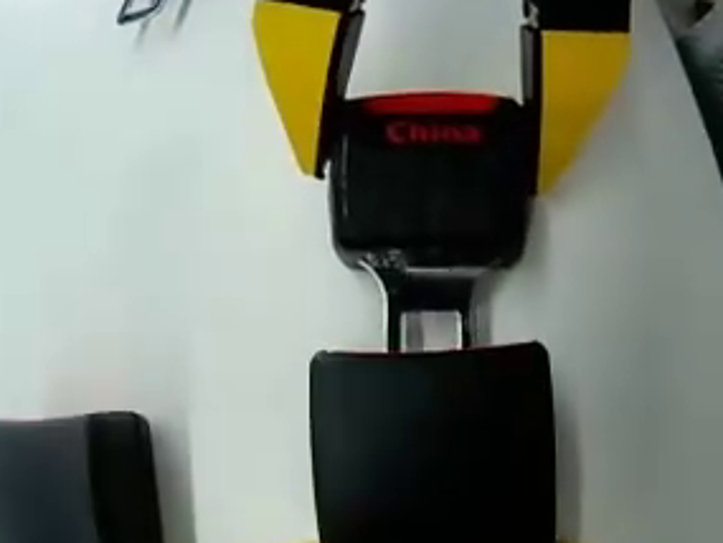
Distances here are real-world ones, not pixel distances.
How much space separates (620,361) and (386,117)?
8.8 cm

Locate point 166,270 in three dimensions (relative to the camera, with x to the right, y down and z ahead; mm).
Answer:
(-59, -1, 156)

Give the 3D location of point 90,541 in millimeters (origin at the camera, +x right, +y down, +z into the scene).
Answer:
(-69, 64, 108)

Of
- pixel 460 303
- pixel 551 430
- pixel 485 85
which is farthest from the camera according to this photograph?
pixel 485 85

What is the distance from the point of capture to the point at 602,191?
0.144 m

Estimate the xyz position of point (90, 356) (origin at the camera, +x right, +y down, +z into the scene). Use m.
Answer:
(-0.085, 0.025, 0.151)

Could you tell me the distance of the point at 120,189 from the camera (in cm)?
16.8

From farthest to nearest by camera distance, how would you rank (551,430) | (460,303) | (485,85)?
(485,85) → (460,303) → (551,430)

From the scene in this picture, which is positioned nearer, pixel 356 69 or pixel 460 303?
pixel 460 303

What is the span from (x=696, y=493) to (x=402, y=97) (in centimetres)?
13.2

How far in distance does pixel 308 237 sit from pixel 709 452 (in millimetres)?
128

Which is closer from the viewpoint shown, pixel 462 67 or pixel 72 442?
pixel 72 442

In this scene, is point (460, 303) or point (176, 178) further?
point (176, 178)

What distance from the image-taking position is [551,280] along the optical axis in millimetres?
139

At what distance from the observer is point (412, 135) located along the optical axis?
0.423 ft

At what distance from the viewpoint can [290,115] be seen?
132 millimetres

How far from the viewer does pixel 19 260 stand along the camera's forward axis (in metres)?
0.167

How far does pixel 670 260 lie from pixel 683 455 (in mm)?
56

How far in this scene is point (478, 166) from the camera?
12.6 cm

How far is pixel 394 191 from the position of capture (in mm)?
128

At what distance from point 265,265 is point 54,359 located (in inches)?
3.09

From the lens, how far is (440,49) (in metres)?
0.167

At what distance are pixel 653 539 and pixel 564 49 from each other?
0.412ft
